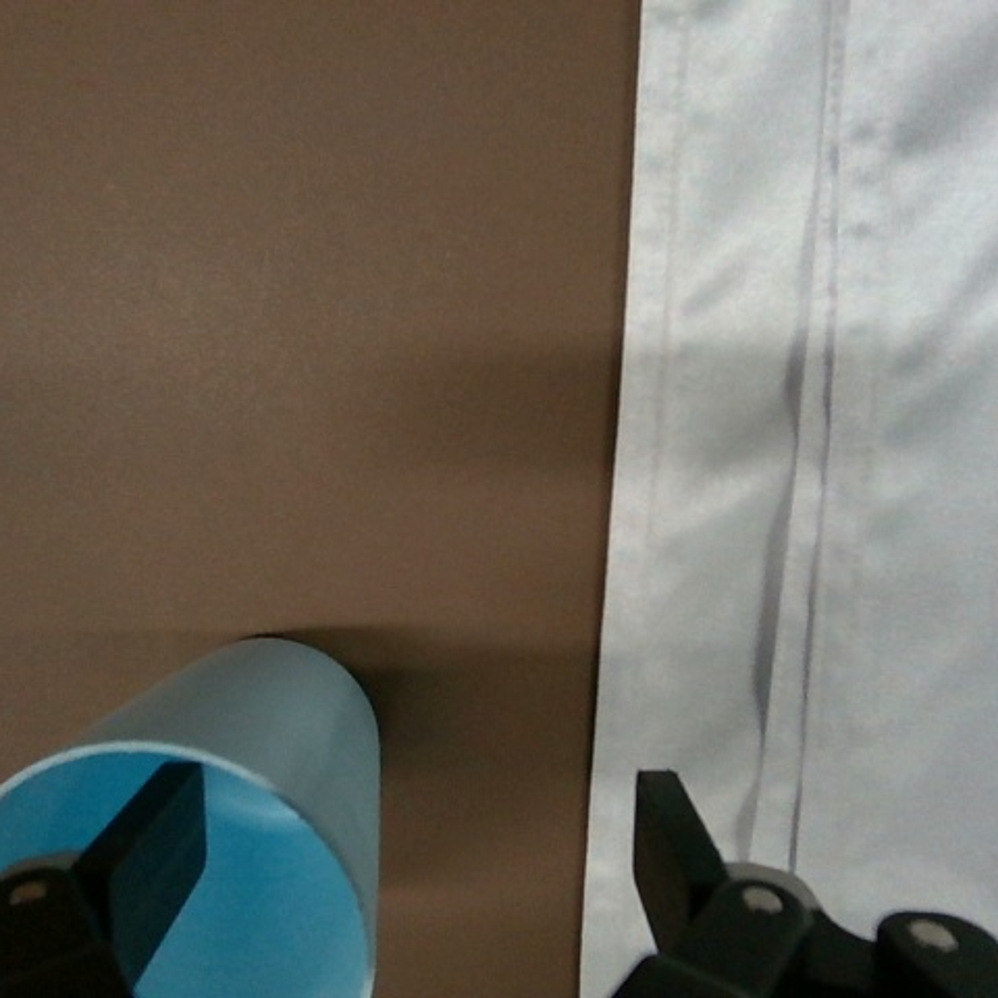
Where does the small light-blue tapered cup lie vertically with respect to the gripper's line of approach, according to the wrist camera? Down by 38 millimetres.
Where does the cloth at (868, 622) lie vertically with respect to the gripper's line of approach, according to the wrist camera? Up by 29 millimetres.
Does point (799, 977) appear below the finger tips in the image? Yes.
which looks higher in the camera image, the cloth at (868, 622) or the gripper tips The cloth at (868, 622).
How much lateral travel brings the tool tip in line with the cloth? Right by 112 millimetres.
